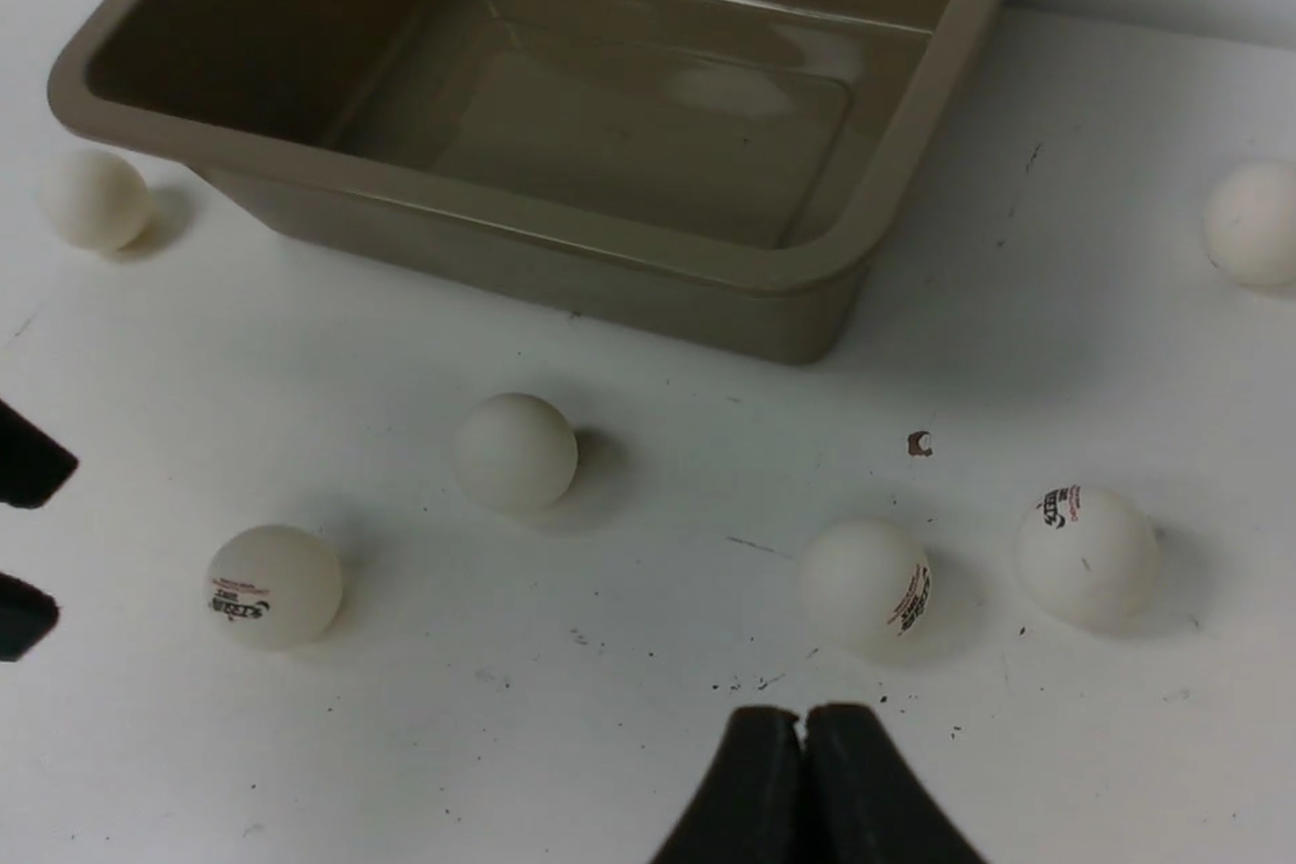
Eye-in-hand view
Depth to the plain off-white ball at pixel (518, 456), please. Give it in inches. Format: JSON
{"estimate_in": 15.1}
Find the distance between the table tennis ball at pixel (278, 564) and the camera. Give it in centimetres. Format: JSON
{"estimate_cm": 37.9}
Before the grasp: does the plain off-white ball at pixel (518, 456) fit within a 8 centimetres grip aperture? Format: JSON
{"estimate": true}
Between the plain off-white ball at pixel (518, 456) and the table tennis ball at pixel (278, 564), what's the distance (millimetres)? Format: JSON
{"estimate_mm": 80}
